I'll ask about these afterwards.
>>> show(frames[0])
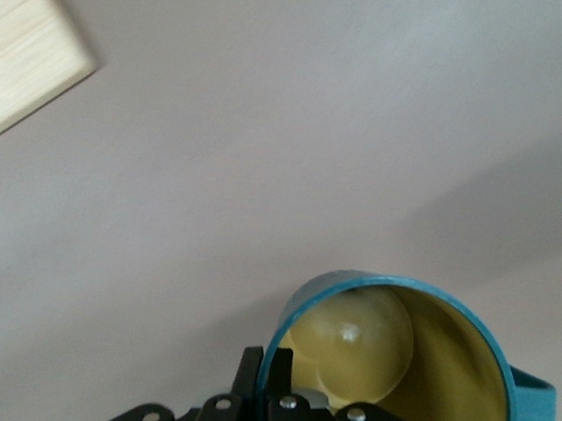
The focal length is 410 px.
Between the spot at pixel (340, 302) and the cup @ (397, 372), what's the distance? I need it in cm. 4.6
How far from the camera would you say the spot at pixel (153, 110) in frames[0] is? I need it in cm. 34.0
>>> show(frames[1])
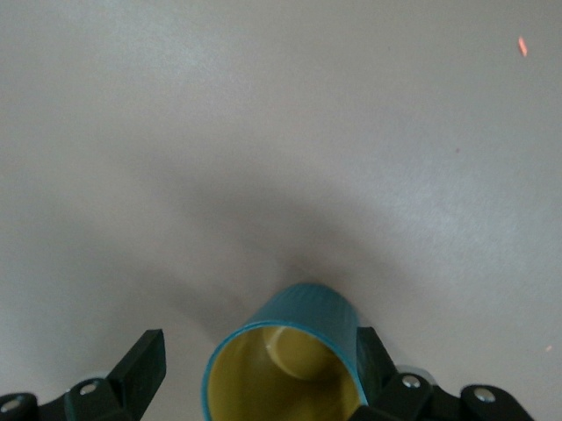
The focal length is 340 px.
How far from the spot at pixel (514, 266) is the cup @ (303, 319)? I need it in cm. 15.1
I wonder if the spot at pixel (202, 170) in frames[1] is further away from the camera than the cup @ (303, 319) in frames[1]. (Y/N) Y
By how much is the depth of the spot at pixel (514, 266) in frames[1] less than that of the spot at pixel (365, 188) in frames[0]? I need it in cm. 11.5
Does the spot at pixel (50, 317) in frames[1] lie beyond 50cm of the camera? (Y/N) N
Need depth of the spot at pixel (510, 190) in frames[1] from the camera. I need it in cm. 21.8
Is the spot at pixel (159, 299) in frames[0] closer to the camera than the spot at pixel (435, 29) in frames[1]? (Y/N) N
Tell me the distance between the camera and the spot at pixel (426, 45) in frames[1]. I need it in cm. 23.0
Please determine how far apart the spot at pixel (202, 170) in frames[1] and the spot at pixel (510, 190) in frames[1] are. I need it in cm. 21.7
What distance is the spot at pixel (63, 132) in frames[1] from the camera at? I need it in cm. 30.2
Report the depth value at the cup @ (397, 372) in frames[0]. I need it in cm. 20.4
